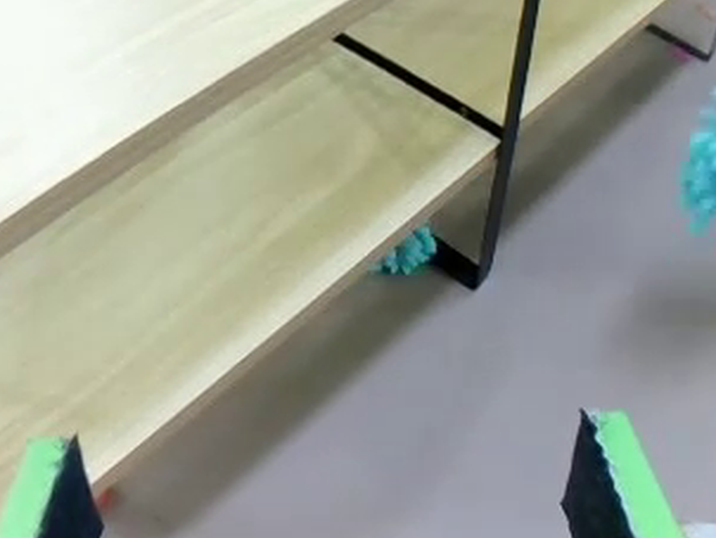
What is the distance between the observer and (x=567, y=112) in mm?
796

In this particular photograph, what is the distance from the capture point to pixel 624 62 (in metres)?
0.844

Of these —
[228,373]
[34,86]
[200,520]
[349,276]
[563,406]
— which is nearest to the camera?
[34,86]

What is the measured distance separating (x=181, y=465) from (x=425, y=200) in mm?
248

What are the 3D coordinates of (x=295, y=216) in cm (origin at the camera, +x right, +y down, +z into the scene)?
(-3.7, -3.1, 50.5)

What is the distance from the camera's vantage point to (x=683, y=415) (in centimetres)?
60.2

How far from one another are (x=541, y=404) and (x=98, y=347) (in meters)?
0.320

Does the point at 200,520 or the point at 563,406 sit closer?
the point at 200,520

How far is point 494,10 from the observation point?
2.073ft

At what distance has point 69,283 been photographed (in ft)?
1.555

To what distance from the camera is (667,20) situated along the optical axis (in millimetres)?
887

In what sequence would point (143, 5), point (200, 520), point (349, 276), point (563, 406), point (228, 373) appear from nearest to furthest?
1. point (143, 5)
2. point (228, 373)
3. point (349, 276)
4. point (200, 520)
5. point (563, 406)

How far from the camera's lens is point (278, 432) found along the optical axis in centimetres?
59.2

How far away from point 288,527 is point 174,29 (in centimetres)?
35.0

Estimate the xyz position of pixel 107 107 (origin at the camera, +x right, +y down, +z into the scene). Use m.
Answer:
(-0.090, -0.058, 0.296)

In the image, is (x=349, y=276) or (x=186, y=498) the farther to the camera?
(x=186, y=498)

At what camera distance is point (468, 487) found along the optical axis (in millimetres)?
570

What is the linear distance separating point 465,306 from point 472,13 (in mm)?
225

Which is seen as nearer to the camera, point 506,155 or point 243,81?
point 243,81

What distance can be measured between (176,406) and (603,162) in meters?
0.484

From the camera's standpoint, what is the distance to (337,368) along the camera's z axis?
2.049ft

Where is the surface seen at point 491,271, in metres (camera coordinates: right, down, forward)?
(0.107, 0.002, 0.679)

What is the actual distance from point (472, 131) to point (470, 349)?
0.171m
